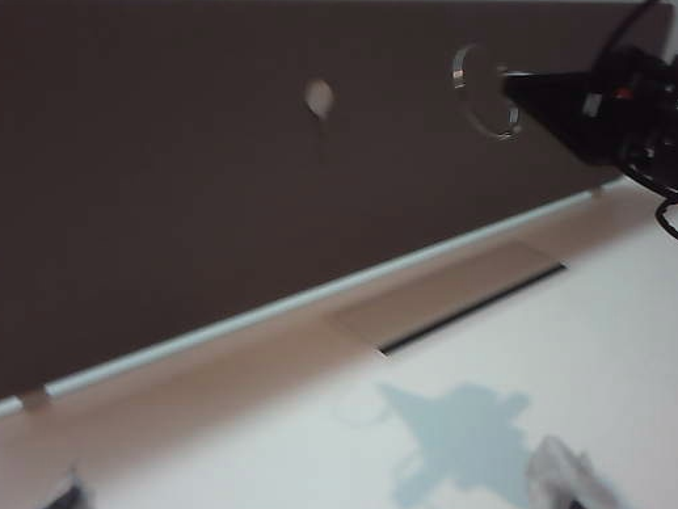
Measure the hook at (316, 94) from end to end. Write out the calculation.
Real size ~ 3.7 cm
Edges: (307, 85), (331, 109)
Size in the image = sqrt((331 - 307)**2 + (109 - 85)**2) = 34 px
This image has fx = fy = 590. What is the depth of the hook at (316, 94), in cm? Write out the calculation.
Depth = focal length * real size / size in the image = 590 * 3.7 / 34 = 64.2 cm
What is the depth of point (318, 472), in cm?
51.3
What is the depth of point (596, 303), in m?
0.796
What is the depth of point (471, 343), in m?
0.694
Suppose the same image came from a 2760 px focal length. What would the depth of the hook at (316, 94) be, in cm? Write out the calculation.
Depth = focal length * real size / size in the image = 2760 * 3.7 / 34 = 300.4 cm
